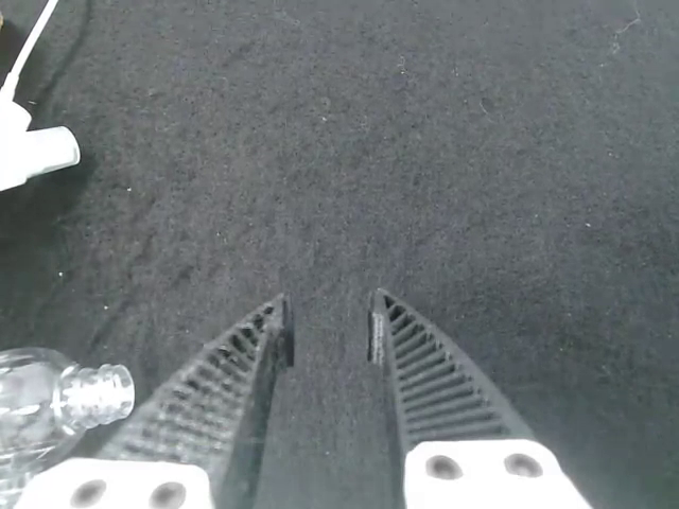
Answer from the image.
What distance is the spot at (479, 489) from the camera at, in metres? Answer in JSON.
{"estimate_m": 0.076}

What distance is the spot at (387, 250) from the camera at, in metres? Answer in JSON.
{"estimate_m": 0.200}

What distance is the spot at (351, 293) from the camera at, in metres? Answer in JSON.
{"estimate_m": 0.194}

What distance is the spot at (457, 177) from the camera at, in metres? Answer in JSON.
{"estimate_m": 0.211}

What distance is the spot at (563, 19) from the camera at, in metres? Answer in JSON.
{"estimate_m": 0.239}

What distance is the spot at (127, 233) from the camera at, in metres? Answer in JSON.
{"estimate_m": 0.207}

